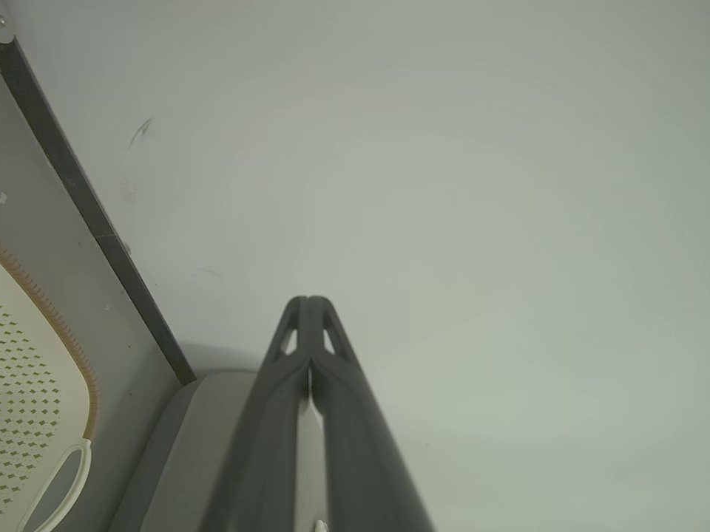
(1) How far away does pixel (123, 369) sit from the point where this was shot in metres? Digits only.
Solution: 0.666
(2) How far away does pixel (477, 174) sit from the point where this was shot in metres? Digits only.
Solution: 0.531
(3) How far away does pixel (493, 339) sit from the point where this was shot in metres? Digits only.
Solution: 0.728
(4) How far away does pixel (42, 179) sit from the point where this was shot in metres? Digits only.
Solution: 0.501
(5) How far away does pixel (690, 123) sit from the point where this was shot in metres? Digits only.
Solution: 0.481
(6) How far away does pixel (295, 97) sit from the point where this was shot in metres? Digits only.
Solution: 0.465
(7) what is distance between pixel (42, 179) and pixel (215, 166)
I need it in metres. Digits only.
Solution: 0.276
